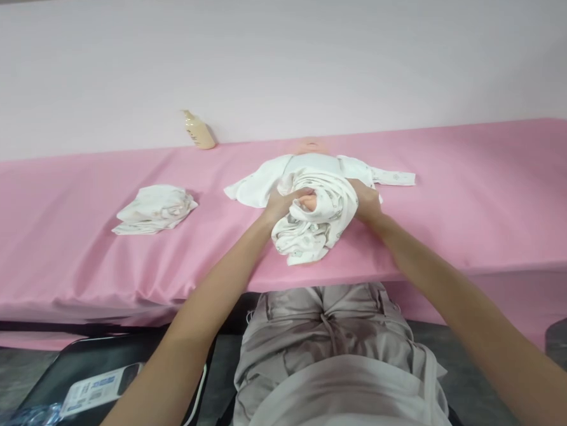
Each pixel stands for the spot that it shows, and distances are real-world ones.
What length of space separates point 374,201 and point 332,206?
0.107m

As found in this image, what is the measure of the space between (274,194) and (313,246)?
0.438 ft

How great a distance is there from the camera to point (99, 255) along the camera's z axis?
44.6 centimetres

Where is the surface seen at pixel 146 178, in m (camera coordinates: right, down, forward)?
(-0.434, -0.144, 0.708)

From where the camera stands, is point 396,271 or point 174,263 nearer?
point 396,271

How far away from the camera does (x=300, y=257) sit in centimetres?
29.8

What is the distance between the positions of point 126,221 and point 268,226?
348 millimetres

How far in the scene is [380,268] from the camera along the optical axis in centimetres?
30.5

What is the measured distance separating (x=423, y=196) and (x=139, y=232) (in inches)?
25.76

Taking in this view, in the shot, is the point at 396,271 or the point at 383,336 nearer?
the point at 396,271

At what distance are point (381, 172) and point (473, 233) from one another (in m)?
0.268

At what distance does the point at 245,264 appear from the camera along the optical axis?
31.5cm

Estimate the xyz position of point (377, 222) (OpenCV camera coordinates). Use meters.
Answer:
(0.162, 0.021, 0.322)

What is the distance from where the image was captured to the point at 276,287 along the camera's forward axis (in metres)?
0.322

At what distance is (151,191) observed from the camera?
532mm

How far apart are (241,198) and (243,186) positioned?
0.041 meters

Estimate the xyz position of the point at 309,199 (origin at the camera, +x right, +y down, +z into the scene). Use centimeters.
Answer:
(3.8, -2.6, 27.7)

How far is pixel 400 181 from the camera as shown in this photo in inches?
18.78

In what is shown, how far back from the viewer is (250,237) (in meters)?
0.323

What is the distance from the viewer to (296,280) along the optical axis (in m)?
0.319
